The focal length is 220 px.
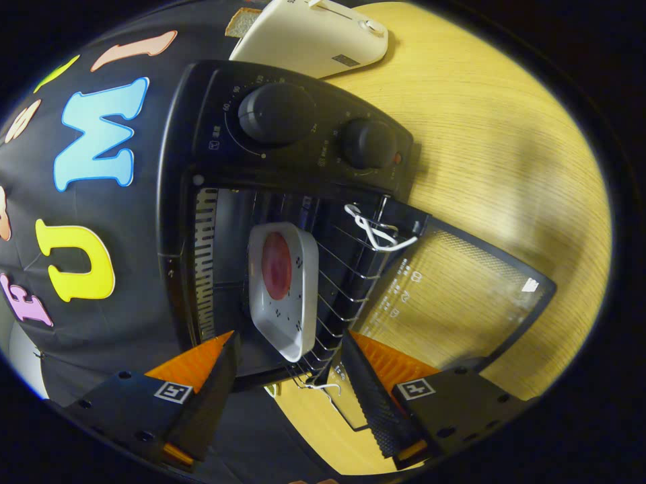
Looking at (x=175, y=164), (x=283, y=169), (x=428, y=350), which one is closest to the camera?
(x=175, y=164)

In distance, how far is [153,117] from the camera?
32.8 cm

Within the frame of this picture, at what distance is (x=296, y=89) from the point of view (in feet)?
0.267

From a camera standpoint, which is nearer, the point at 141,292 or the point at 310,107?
the point at 310,107

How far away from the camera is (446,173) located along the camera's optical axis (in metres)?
0.156

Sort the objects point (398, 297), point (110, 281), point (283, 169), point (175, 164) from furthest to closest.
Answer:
point (110, 281) > point (398, 297) > point (283, 169) > point (175, 164)

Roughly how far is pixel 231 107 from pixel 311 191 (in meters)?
0.071

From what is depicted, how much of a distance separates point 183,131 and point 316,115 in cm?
7.1

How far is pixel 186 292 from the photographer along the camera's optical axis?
111mm

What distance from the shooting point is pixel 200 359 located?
87 mm

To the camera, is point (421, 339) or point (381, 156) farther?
point (421, 339)

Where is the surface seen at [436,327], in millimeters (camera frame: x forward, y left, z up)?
(153, -100, -82)

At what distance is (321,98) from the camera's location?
98mm

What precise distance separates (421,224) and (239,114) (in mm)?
132

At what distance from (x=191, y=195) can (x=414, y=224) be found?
13.8cm

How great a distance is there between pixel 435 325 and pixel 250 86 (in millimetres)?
229

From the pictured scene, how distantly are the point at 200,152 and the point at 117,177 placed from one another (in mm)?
544

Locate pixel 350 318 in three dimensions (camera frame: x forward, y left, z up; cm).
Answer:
(18.2, -2.7, -7.8)

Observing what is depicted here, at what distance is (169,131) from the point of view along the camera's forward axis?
0.067 m

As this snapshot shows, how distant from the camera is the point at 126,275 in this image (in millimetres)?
423

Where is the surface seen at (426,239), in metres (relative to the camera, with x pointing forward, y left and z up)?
(0.173, -0.091, 0.003)

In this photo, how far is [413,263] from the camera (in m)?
0.183

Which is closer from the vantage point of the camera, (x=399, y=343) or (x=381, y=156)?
(x=381, y=156)
